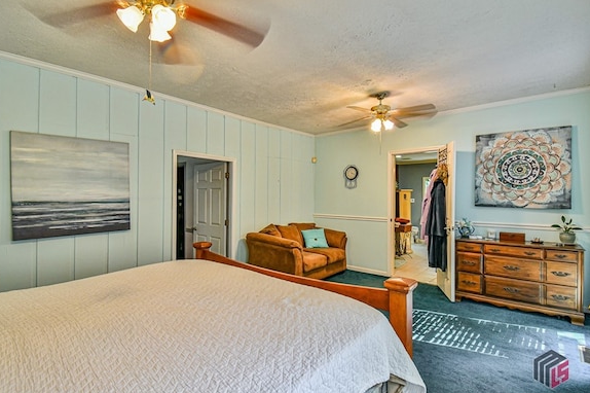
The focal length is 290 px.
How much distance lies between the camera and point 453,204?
365cm

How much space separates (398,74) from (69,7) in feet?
8.53

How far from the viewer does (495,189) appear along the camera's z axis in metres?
3.81

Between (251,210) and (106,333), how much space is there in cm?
330

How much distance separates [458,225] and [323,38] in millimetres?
3143

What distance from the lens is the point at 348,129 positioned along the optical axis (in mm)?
5057

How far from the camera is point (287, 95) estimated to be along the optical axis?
3.36 m

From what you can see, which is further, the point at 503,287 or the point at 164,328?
the point at 503,287

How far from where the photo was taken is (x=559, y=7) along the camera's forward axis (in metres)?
1.82

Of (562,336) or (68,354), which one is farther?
(562,336)

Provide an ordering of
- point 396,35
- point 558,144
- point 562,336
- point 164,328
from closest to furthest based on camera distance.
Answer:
point 164,328 < point 396,35 < point 562,336 < point 558,144

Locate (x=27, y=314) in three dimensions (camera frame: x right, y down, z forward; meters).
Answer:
(-1.33, 0.58, 1.41)

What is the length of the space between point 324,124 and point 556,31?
10.0 ft

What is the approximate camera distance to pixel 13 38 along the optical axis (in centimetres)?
211

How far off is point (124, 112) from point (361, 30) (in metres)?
2.53

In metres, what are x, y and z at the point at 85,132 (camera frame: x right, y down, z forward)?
(-2.04, -0.63, 2.77)

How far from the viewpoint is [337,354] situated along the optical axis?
1.16m

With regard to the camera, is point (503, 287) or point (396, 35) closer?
point (396, 35)

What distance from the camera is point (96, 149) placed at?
2.80 metres

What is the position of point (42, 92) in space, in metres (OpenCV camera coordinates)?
(-2.27, -0.94, 2.53)

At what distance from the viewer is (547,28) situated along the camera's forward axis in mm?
2042

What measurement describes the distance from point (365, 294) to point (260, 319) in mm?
676

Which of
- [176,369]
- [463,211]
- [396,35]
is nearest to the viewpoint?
[176,369]
